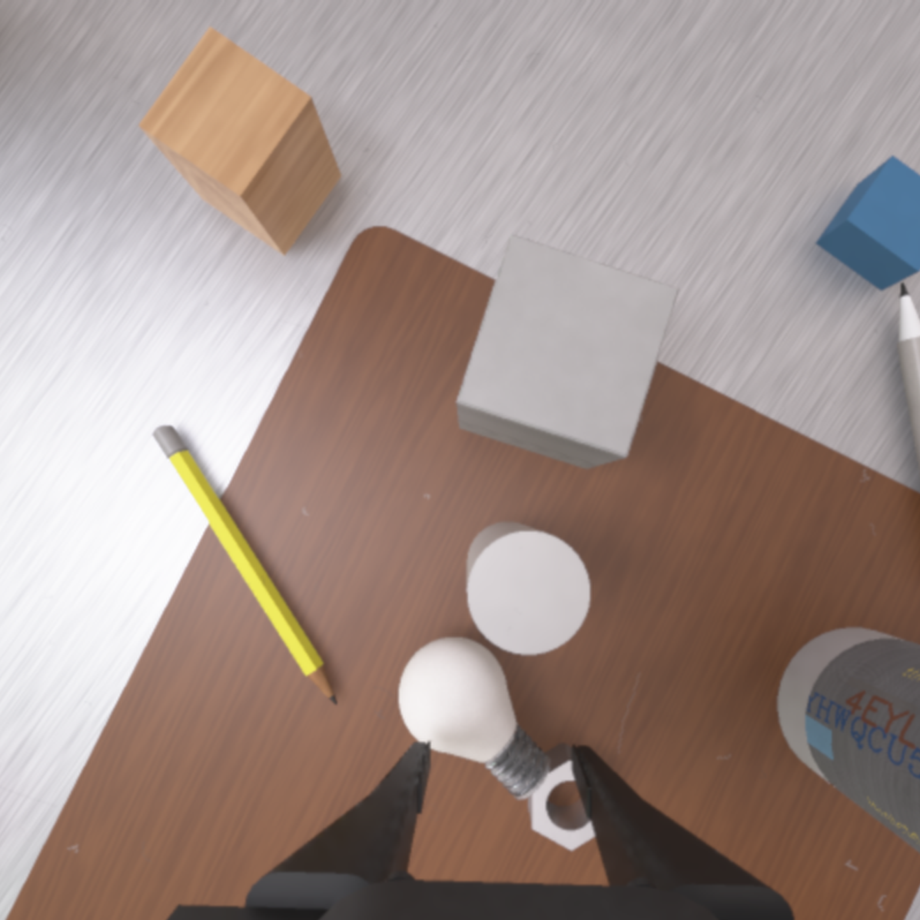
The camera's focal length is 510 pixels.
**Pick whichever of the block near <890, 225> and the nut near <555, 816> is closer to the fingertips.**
the nut

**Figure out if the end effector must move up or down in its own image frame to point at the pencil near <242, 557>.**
up

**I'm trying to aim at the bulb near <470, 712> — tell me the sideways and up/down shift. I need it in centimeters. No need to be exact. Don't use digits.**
one centimetre to the left, one centimetre up

